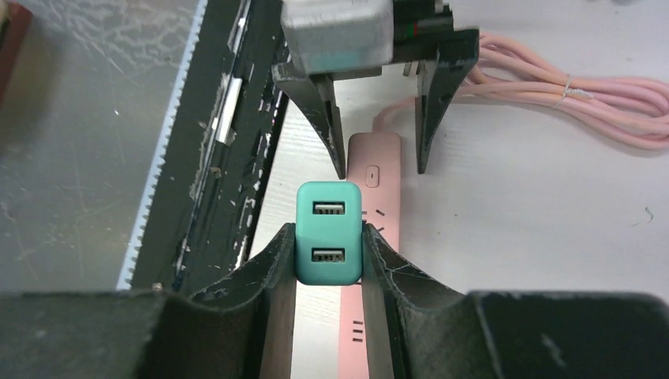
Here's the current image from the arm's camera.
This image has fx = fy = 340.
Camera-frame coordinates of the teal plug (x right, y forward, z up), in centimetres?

(-0.2, 12.8, -1.2)

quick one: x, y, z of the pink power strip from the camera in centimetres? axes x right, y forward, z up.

(3.5, 27.9, 3.5)

